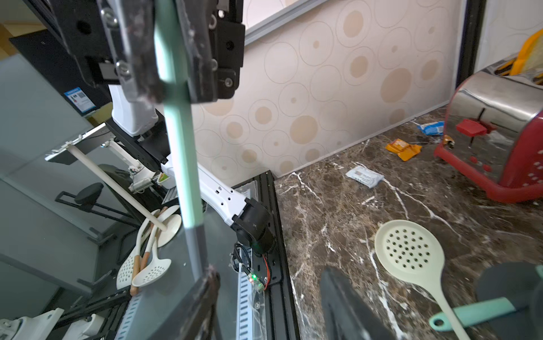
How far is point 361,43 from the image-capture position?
1.855 feet

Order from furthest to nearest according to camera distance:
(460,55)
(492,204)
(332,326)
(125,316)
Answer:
(460,55) > (125,316) > (492,204) > (332,326)

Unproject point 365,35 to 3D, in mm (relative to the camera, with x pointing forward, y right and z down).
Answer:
(555, 278, -364)

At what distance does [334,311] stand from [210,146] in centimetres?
67.0

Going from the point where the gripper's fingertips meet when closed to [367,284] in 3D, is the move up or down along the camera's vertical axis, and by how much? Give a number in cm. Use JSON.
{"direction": "down", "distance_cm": 15.8}

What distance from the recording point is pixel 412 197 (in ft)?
1.475

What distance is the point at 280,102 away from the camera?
633 mm

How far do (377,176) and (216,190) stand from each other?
42.1 centimetres

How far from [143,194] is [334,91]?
1220 mm

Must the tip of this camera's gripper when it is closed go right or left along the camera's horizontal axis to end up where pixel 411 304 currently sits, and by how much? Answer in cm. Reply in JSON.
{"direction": "right", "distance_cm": 23.9}

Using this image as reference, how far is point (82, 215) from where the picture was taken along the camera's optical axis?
2317 mm

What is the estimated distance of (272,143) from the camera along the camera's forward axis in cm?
70.8

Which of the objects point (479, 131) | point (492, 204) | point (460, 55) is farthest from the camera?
point (460, 55)

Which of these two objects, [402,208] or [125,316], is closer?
[402,208]

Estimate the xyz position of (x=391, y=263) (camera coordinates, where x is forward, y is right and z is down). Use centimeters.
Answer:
(35.7, 22.7, 16.6)

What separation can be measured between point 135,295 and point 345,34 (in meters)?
0.957

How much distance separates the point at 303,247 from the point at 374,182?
25.2 centimetres

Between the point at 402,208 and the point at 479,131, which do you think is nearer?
the point at 479,131

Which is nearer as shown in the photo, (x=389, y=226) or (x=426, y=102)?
(x=389, y=226)

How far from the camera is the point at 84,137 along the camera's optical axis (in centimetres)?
60.5

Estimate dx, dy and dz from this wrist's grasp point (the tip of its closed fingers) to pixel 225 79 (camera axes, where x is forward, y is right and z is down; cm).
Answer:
(4.7, -3.4, -11.3)

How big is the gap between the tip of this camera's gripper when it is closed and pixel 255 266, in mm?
423

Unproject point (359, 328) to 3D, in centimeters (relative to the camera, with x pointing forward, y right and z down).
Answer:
(6.1, 2.9, 4.8)

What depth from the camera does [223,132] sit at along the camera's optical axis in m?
0.667

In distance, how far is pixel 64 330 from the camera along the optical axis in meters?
0.601

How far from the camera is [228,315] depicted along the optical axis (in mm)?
429

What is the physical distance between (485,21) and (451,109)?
0.378m
